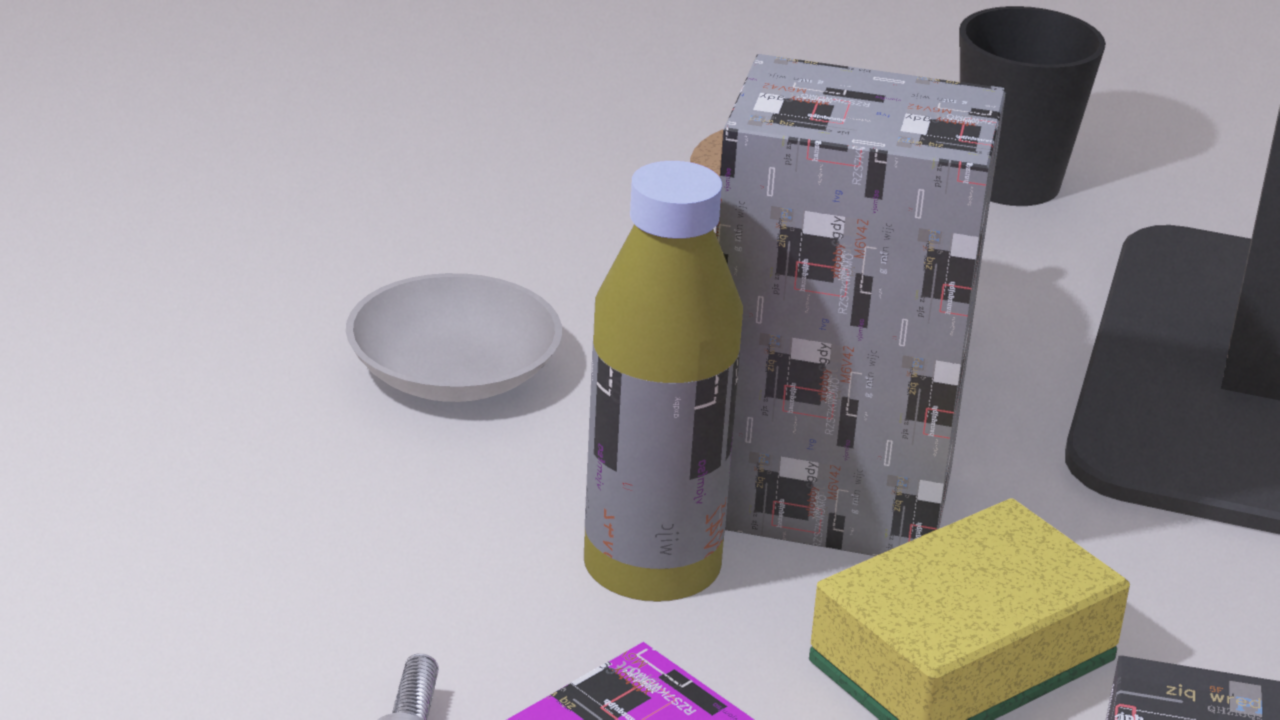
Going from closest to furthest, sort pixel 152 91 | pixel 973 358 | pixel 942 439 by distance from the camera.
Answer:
pixel 942 439
pixel 973 358
pixel 152 91

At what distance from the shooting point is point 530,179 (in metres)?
1.124

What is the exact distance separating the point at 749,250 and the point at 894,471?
10.1 centimetres

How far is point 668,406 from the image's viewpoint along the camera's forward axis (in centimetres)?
81.2

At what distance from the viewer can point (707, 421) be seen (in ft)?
2.693

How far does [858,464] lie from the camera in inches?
34.08

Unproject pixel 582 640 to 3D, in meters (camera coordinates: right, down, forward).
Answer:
(-0.020, 0.098, 0.836)

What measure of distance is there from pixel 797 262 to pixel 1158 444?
0.199 metres

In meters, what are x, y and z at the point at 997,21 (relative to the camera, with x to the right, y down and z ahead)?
(0.169, -0.160, 1.130)

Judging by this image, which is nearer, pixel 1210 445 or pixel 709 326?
pixel 709 326

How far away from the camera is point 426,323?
0.997 metres

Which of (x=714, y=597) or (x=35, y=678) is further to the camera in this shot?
(x=714, y=597)

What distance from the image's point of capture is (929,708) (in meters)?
0.783

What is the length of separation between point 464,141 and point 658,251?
377mm

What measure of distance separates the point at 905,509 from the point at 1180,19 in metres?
0.548

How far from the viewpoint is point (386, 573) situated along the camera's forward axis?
0.863 metres

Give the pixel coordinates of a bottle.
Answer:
[663, 393]

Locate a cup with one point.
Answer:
(1032,92)

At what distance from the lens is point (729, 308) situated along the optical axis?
2.650ft
